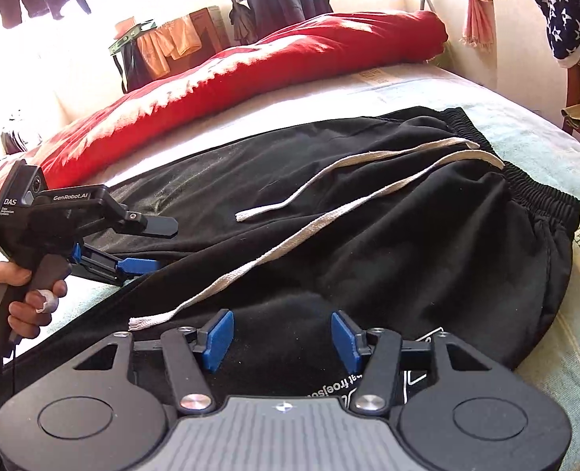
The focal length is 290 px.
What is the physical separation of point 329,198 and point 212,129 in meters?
0.396

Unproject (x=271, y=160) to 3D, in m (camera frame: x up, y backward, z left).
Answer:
(0.098, -0.380, 0.023)

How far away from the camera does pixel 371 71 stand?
634 millimetres

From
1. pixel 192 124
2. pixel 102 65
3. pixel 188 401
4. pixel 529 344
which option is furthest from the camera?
pixel 102 65

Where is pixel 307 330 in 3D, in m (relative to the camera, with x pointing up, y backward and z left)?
(-0.066, -0.199, -0.012)

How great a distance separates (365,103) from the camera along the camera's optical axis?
19.05 inches

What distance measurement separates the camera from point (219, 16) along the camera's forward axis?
1455 mm

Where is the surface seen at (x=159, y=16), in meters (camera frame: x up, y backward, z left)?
(1.376, -1.325, 0.793)

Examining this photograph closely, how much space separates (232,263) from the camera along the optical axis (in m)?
0.255

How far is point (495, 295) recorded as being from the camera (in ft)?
0.578

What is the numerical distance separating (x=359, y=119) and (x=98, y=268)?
1.281 feet

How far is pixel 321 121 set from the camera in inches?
16.73

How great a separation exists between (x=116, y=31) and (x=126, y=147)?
137.1 centimetres

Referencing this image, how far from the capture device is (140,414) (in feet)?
0.153

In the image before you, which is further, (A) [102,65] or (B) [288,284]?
(A) [102,65]

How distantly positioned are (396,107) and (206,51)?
4.995ft

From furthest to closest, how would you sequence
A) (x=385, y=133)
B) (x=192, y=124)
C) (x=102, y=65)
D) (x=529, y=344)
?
(x=102, y=65) → (x=192, y=124) → (x=385, y=133) → (x=529, y=344)

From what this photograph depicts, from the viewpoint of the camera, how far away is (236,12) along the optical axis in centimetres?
146.0

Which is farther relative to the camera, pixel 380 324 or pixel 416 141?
pixel 416 141

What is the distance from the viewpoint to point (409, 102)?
0.458 meters

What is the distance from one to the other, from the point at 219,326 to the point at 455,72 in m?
2.371

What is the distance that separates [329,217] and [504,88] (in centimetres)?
180.2

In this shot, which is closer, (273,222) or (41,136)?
(273,222)
